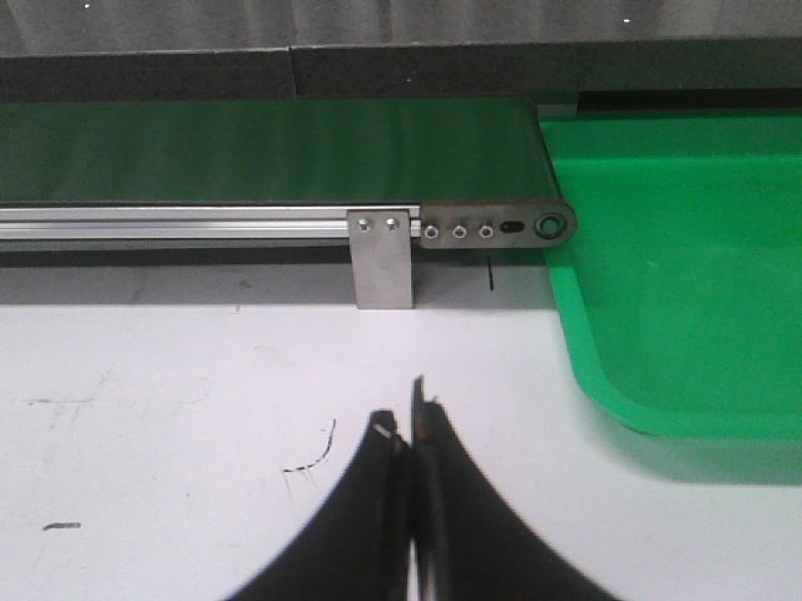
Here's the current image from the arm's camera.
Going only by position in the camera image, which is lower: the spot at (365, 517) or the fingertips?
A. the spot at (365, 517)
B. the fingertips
A
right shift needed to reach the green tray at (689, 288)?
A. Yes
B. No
A
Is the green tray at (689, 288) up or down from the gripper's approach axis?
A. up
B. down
B
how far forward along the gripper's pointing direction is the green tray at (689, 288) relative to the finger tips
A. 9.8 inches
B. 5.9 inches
A
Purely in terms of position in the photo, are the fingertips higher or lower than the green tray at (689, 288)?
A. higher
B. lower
B
